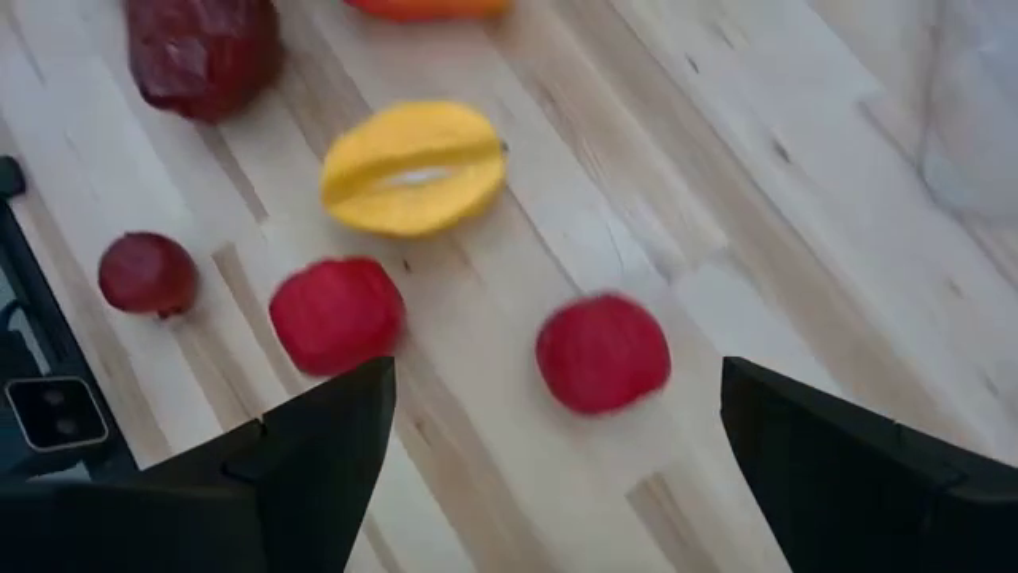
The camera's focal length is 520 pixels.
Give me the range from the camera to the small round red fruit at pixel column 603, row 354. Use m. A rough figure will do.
0.24 m
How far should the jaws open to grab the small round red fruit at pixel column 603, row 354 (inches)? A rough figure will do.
2 in
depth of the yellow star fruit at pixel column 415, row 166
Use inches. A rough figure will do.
11 in
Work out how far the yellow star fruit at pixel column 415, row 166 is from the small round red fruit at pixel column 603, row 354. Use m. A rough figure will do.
0.14 m
